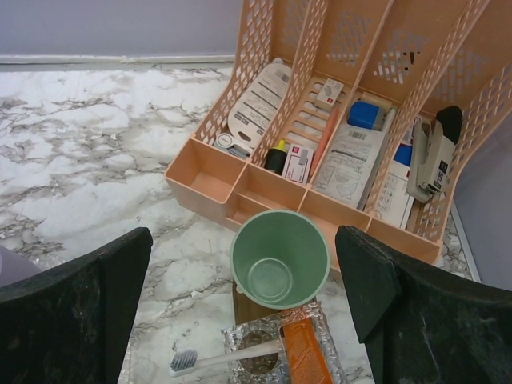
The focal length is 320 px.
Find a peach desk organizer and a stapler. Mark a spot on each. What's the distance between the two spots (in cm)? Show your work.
Peach desk organizer: at (427, 56), depth: about 43.4 cm
Stapler: at (434, 139), depth: about 44.2 cm
Offset across the image: about 11.6 cm
Depth offset = 44.2 - 43.4 = 0.8 cm
Distance = sqrt(offset across the image^2 + depth offset^2) = sqrt(11.6^2 + 0.8^2) = 11.6 cm
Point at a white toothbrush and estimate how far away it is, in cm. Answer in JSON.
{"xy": [186, 363], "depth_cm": 23.3}
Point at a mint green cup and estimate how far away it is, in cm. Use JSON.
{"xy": [280, 258], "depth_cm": 38.9}
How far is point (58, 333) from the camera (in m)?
0.078
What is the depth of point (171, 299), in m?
0.401
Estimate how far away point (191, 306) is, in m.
0.398
